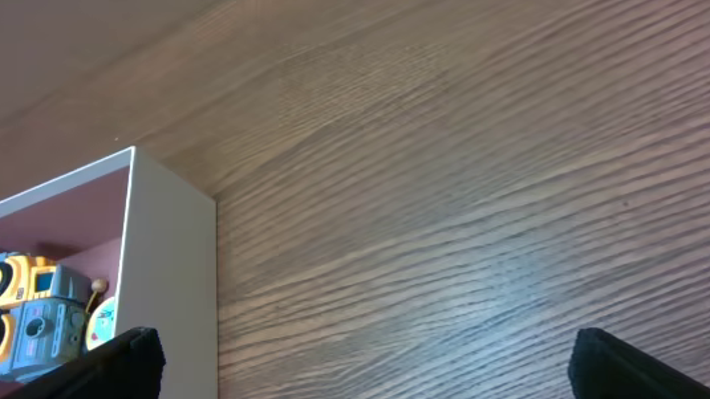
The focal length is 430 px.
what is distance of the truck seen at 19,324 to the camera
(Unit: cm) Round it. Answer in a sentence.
It's roughly 31 cm from the lens.

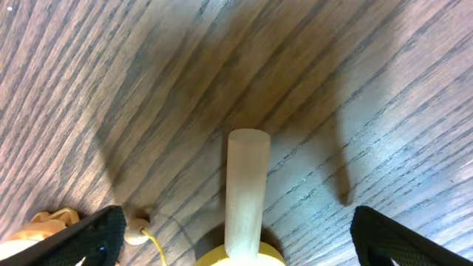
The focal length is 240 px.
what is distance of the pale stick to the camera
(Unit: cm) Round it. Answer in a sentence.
It's roughly 9 cm from the lens.

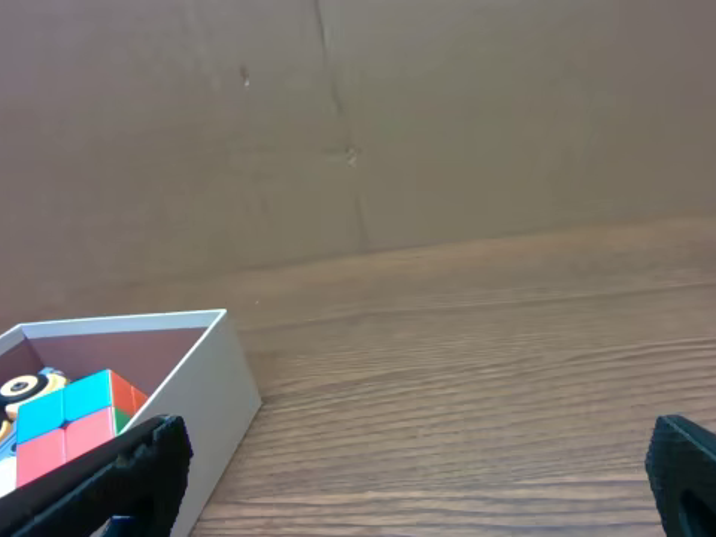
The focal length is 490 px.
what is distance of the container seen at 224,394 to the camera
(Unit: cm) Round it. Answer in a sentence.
It's roughly 35 cm from the lens.

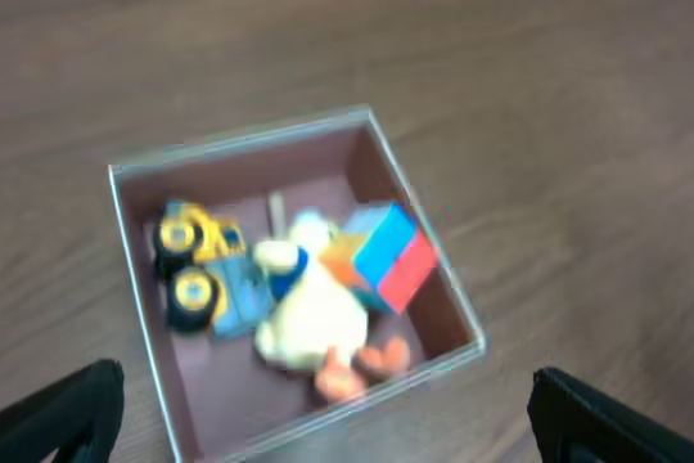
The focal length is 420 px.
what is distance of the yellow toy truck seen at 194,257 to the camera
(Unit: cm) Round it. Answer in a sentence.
It's roughly 29 cm from the lens.

